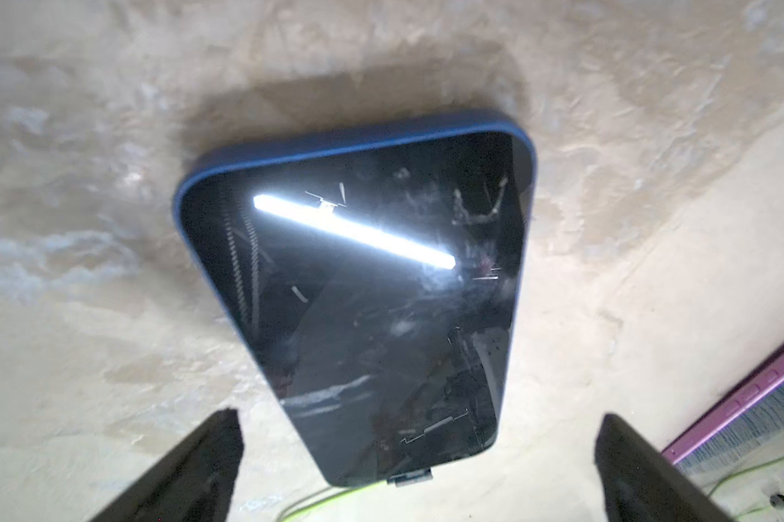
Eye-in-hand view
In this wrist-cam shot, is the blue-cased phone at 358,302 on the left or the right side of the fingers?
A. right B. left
B
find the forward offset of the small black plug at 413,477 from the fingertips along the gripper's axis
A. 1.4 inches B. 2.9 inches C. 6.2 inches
A
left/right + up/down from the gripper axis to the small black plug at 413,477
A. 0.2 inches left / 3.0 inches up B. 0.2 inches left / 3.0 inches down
B
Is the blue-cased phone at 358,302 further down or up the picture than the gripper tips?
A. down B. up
B
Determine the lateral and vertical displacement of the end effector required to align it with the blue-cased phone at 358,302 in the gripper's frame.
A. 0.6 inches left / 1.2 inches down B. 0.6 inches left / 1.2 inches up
B
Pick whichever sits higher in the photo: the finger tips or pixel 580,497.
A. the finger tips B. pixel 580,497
A
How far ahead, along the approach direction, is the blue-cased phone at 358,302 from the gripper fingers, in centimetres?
1.1 centimetres
